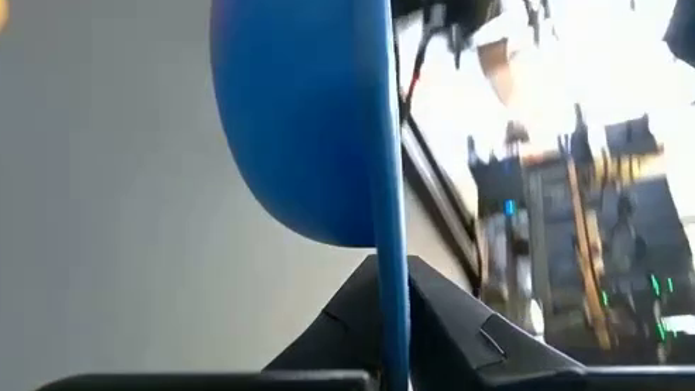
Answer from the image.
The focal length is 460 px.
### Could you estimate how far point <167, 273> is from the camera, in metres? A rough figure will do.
0.2 meters

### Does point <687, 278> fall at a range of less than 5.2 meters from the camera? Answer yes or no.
Yes

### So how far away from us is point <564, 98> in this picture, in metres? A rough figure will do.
3.7 meters

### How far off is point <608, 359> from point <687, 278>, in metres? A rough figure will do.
0.8 meters

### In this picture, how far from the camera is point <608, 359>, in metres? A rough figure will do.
3.3 meters

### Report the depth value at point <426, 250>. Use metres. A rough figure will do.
0.5 meters

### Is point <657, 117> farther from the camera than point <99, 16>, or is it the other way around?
Point <657, 117>

